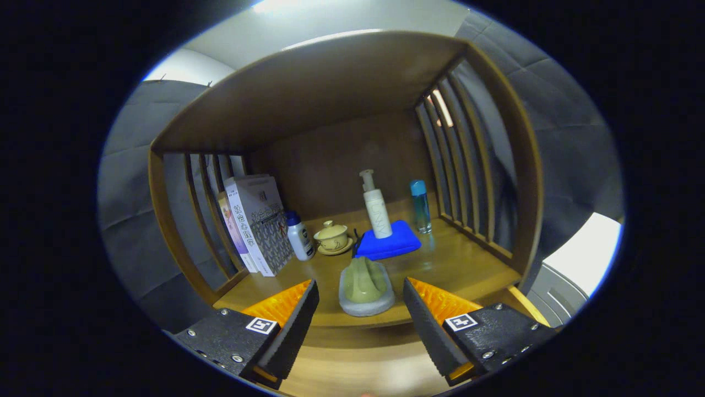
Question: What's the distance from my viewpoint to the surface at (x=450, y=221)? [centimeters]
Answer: ~39.9 centimeters

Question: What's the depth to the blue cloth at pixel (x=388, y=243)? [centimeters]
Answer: ~37.1 centimeters

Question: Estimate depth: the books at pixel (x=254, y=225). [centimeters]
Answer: ~34.0 centimeters

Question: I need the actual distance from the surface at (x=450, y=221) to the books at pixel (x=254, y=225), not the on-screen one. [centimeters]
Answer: ~45.1 centimeters

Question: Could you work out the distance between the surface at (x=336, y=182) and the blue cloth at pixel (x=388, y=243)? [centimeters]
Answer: ~24.6 centimeters

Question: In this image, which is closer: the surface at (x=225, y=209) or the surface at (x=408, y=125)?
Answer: the surface at (x=225, y=209)

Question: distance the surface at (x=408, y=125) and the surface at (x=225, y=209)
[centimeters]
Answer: ~54.0 centimeters

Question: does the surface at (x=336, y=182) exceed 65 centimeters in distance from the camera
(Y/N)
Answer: N

